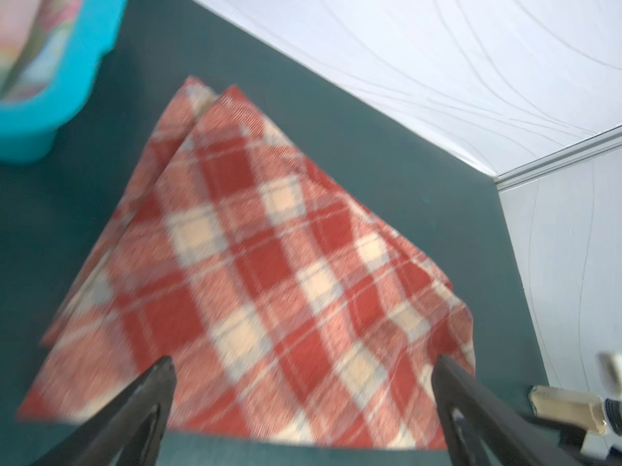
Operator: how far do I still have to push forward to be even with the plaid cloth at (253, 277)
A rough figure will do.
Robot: About 13 cm, forward only.
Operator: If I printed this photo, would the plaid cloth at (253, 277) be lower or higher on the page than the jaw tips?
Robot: The plaid cloth at (253, 277) is higher in the photo.
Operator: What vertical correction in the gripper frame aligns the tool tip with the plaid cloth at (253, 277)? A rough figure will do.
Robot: Go 6 cm down.
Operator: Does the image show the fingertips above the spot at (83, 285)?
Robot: No.
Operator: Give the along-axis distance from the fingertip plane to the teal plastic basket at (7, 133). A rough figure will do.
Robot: 5 cm ahead.
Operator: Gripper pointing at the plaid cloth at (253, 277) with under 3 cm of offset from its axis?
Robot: No
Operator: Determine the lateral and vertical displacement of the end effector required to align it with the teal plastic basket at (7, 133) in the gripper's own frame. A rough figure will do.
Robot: You'd move 12 cm left and 7 cm up.
